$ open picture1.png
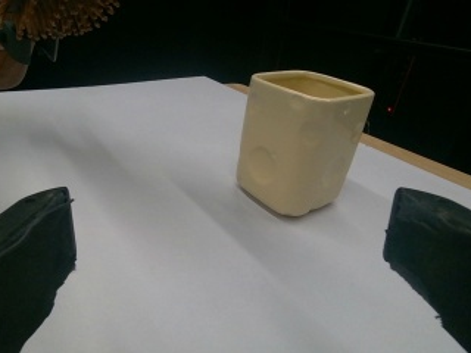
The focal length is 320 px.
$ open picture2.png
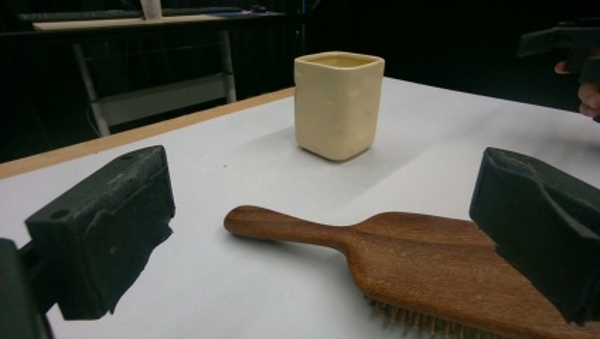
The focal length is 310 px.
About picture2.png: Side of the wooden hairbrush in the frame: right.
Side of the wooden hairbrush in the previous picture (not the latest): left.
